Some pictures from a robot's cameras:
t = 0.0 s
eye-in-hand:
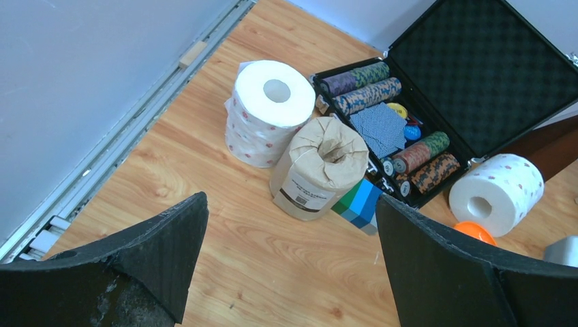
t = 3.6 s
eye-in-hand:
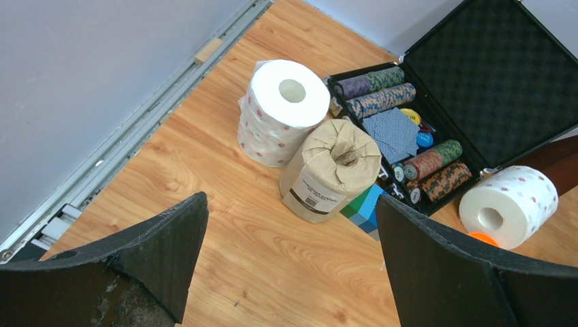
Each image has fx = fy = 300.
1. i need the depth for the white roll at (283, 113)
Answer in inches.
14.3 inches
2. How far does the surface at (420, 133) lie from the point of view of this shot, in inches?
22.9 inches
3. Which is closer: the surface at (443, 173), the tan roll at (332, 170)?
The tan roll at (332, 170)
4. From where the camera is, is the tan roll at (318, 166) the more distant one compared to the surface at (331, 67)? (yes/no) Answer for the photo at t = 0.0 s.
No
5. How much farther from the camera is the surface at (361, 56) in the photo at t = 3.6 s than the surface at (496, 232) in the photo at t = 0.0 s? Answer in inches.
7.1 inches
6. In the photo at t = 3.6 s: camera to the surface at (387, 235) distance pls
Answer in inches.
5.2 inches
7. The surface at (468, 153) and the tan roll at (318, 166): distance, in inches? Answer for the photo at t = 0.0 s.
15.2 inches
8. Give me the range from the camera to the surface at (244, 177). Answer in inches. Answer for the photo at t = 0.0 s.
17.3 inches
